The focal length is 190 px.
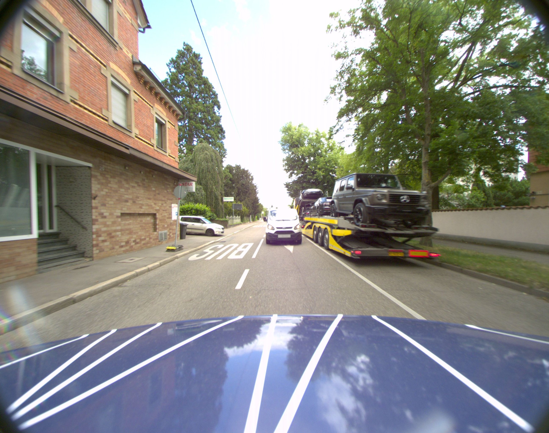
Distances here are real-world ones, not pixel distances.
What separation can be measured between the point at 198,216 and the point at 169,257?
10982mm

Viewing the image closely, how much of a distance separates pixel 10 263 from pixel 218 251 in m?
6.12

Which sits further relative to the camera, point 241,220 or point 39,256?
point 241,220

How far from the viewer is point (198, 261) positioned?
7.52 metres

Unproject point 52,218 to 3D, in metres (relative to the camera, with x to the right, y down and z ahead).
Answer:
(-6.96, -0.01, 6.02)

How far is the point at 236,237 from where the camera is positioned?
50.9 feet

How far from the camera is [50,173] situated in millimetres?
5982

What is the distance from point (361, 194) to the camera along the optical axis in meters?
6.09

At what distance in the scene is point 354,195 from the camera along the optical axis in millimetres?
6615

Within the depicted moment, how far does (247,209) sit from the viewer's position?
116ft

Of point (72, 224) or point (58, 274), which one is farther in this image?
point (72, 224)

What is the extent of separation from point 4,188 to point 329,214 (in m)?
10.8

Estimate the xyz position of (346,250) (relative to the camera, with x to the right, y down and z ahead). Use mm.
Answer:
(2324, 1021, 6291)

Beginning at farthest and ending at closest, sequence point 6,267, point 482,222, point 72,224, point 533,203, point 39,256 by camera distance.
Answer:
point 533,203 → point 482,222 → point 72,224 → point 39,256 → point 6,267

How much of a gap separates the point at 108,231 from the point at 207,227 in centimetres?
788

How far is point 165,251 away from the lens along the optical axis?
26.5ft

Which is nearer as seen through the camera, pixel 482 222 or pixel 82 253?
pixel 82 253

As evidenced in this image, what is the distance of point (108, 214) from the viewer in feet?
22.0

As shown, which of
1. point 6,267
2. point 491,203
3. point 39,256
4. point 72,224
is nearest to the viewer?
point 6,267

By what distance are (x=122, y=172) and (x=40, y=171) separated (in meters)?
2.04

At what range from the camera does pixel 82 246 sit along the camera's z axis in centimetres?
605

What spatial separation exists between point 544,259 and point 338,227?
7372 millimetres

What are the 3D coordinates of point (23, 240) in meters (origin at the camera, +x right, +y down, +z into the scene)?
(-5.87, 0.51, 4.49)
